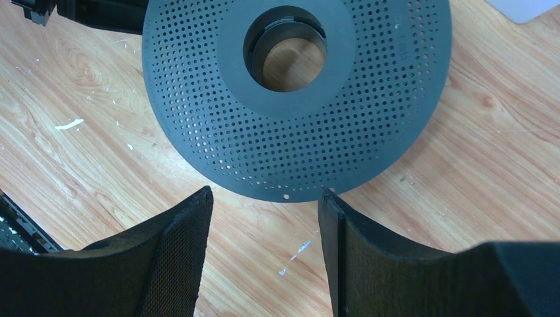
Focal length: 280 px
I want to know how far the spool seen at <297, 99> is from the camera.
18.4 cm
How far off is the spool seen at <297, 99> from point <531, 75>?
18.8 cm
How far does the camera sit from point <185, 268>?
10.2 cm
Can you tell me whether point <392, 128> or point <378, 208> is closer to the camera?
point <392, 128>
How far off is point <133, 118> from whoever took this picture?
27.5 cm
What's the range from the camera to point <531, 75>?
21.8 cm
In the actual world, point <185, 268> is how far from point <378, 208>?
18.6 cm
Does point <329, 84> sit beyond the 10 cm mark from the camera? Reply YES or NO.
YES
